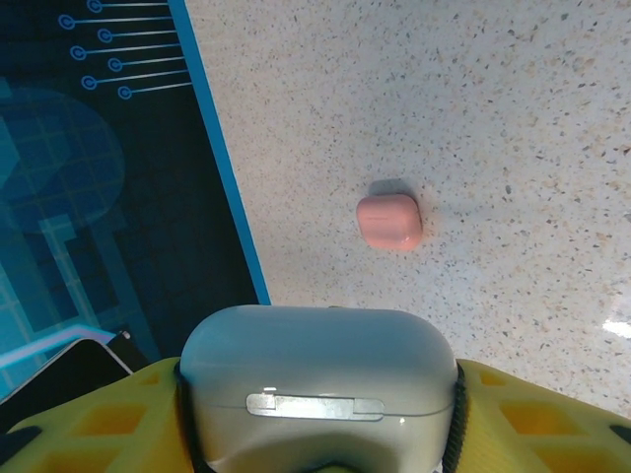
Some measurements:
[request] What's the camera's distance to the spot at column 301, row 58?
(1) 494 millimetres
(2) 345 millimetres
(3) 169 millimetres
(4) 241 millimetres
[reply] (2)
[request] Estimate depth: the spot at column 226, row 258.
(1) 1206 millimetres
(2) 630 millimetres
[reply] (2)
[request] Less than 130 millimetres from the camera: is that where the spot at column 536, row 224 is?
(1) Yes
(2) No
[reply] (2)
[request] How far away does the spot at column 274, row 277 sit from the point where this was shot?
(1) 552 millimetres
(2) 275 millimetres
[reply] (1)
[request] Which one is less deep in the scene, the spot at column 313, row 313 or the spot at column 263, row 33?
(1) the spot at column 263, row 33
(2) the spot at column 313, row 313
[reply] (2)
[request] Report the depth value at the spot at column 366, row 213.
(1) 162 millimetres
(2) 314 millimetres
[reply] (2)
